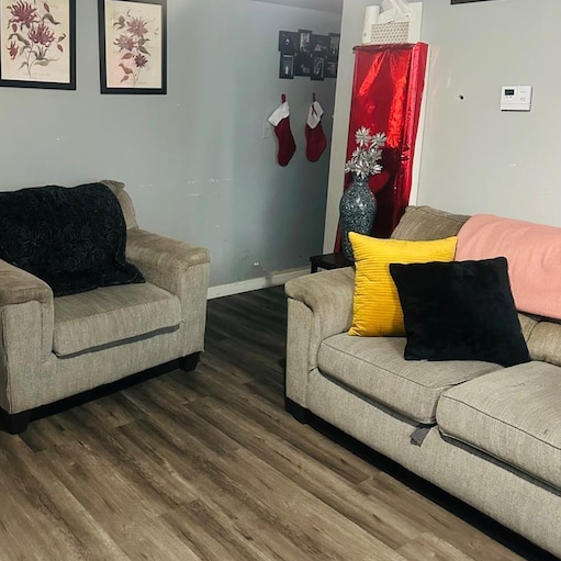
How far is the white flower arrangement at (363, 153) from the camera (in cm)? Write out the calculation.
Opposite edges: (377, 132), (362, 179)
Physical size ≈ 24.7 cm
Apparent size = sqrt((377 - 362)^2 + (179 - 132)^2) = 49 px
Focal length ≈ 630 px
Depth = focal length * physical size / apparent size = 630 * 24.7 / 49 = 317.6 cm
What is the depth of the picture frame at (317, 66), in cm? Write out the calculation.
Opposite edges: (319, 55), (317, 80)
Physical size ≈ 19.0 cm
Apparent size = sqrt((319 - 317)^2 + (80 - 55)^2) = 25 px
Depth = focal length * physical size / apparent size = 630 * 19.0 / 25 = 478.8 cm
